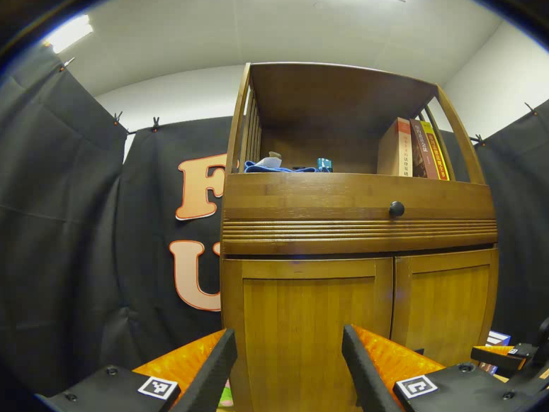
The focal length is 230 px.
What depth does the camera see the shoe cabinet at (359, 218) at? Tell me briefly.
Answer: The shoe cabinet at (359, 218) sits about 33.3 cm away.
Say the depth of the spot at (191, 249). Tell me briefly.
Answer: It's about 80.0 cm away.
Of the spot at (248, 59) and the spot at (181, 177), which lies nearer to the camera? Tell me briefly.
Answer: Looks like the spot at (181, 177).
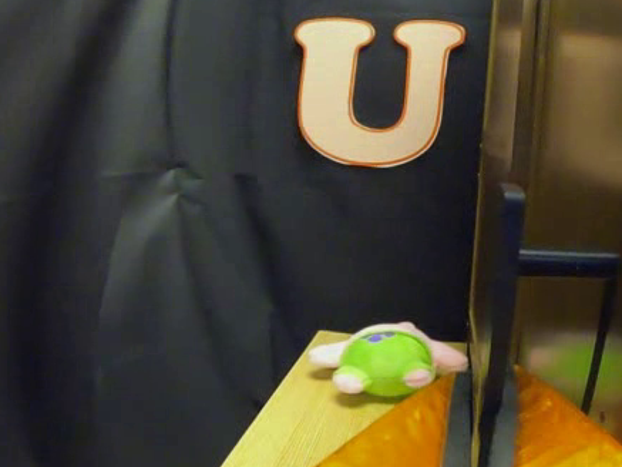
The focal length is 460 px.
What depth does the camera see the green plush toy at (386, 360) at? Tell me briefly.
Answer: The green plush toy at (386, 360) sits about 60.2 cm away.
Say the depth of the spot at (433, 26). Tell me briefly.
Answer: It's about 69.2 cm away.
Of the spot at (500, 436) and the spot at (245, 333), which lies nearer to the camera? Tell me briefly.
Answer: Looks like the spot at (500, 436).
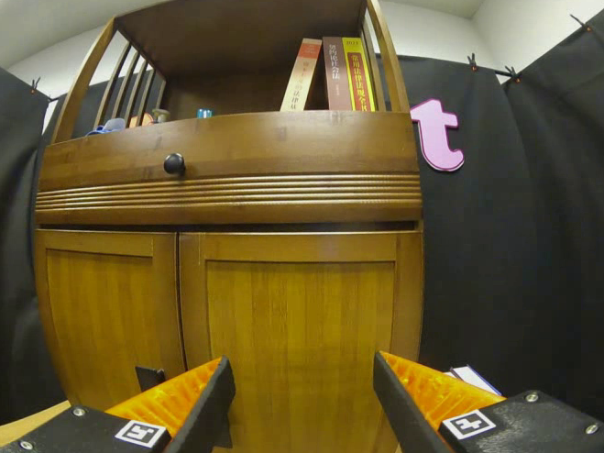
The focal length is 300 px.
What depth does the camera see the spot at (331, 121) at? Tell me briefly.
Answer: The spot at (331, 121) sits about 31.6 cm away.
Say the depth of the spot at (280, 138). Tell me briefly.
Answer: It's about 31.4 cm away.
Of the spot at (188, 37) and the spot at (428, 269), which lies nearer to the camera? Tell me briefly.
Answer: Looks like the spot at (188, 37).
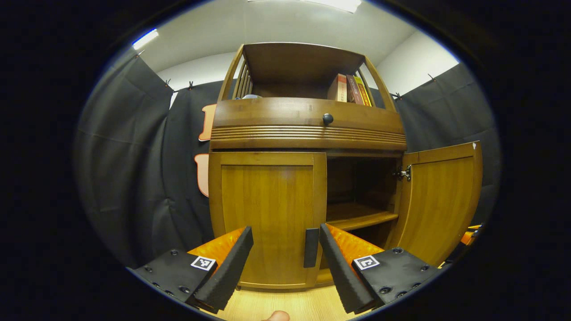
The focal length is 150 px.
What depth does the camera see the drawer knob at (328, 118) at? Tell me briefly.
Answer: The drawer knob at (328, 118) sits about 29.7 cm away.
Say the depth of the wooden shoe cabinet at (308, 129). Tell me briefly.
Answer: It's about 30.8 cm away.
